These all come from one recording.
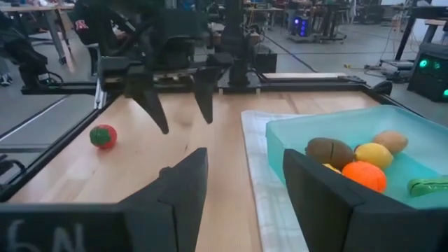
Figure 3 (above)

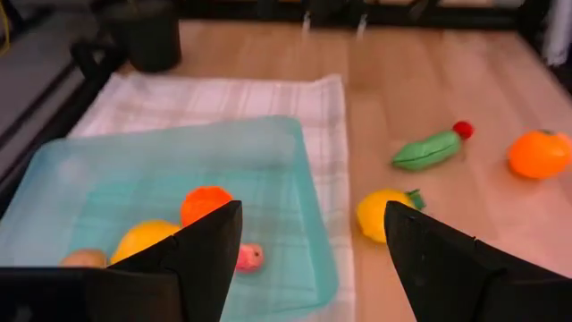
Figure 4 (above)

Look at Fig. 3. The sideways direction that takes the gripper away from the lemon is left.
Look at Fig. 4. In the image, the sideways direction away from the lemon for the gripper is left.
